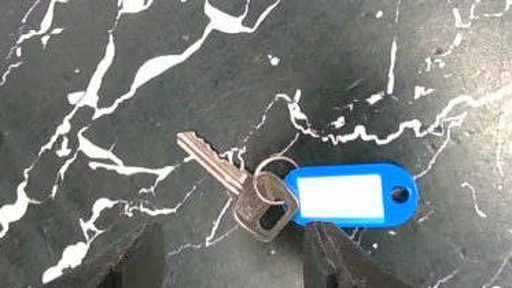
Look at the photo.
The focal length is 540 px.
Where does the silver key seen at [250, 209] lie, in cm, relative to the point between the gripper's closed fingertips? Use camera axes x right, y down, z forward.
(0.4, -0.2, 5.3)
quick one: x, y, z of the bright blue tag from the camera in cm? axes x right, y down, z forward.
(3.9, 0.9, 18.4)
